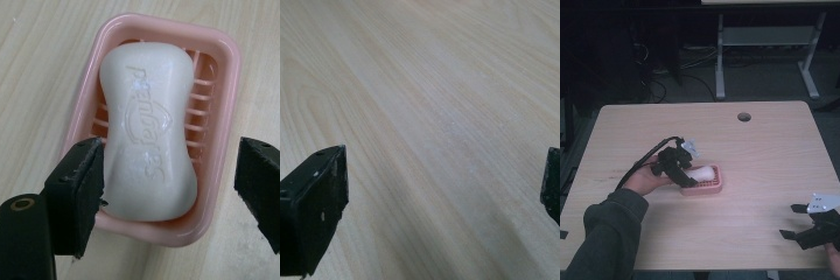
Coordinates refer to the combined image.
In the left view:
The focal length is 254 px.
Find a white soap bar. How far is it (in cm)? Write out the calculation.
Position in the image: (149, 132)
Edge pixels: (145, 43), (150, 220)
Apparent size = √((150 - 145)² + (220 - 43)²) = 177 px
True size ≈ 8.9 cm
Distance from the camera = focal length · true size / apparent size = 254 · 8.9 / 177 = 12.8 cm
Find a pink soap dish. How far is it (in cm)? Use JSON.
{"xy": [224, 88], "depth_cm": 13.9}
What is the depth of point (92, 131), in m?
0.149
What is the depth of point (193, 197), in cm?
12.3
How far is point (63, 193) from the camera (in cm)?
6.7
